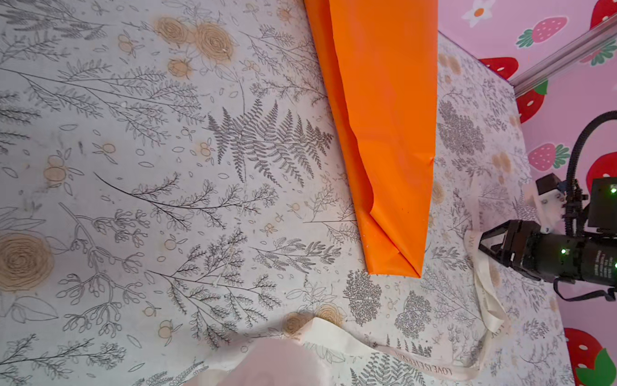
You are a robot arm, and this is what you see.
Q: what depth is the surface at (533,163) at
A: 77.4 cm
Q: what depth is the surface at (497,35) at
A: 71.5 cm
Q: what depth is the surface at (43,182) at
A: 25.2 cm
